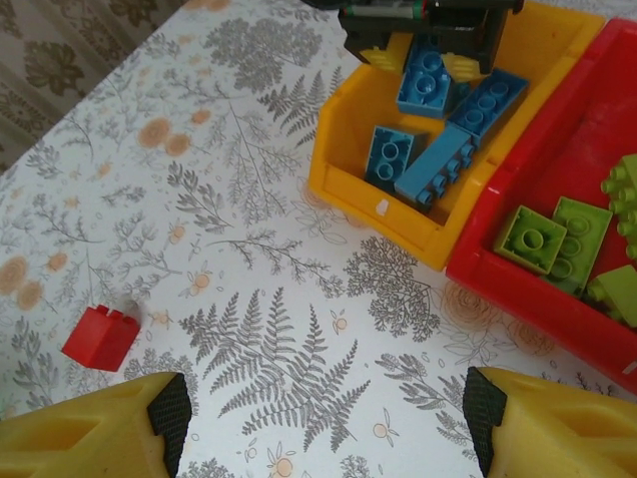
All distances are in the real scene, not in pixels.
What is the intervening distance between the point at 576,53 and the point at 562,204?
3.66 inches

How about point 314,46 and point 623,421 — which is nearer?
point 623,421

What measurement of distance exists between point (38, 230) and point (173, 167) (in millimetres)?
162

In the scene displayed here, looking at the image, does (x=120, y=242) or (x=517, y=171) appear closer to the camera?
(x=517, y=171)

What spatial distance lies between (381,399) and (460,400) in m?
0.049

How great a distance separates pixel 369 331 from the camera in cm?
27.4

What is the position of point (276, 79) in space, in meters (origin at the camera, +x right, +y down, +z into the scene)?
(-0.043, -0.165, 0.405)

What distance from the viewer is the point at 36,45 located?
47.8 cm

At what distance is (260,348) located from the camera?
0.950 feet

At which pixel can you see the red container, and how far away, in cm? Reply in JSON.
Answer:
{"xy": [520, 291], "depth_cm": 22.1}

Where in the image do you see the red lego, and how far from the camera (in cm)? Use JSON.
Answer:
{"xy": [100, 338], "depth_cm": 29.4}

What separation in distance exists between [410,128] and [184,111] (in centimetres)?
24.6

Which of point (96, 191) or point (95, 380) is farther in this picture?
point (96, 191)

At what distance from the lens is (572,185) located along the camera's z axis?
0.897 ft

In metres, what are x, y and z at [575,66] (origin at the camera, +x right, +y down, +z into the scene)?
(0.153, -0.102, 0.228)

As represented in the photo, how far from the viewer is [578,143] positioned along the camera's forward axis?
0.929 feet

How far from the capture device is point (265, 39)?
1.435 ft

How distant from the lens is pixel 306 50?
41.2 centimetres

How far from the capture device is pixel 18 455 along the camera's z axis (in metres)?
0.058
